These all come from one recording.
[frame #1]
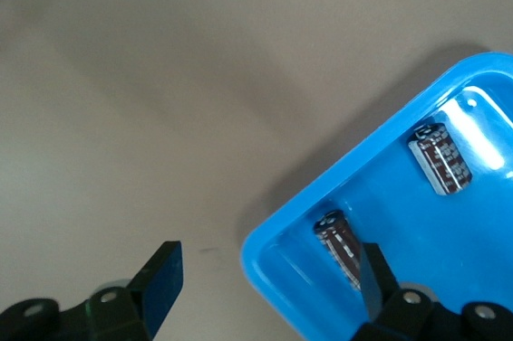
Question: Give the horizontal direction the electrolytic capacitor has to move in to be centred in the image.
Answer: left

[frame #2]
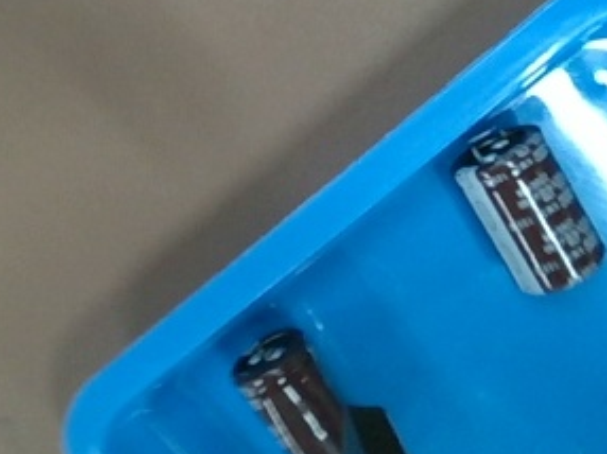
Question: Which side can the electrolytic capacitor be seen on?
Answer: right

